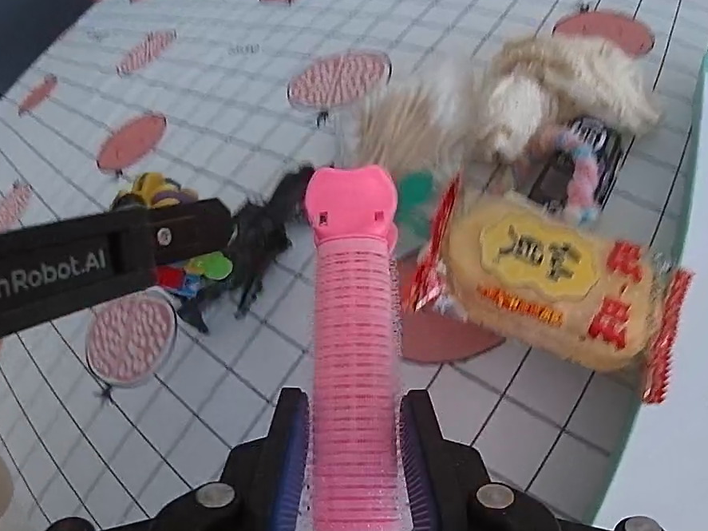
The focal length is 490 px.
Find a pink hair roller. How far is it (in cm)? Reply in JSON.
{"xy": [350, 206], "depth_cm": 14.3}
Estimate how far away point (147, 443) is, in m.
0.227
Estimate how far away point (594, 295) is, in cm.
14.4
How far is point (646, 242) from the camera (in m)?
0.196
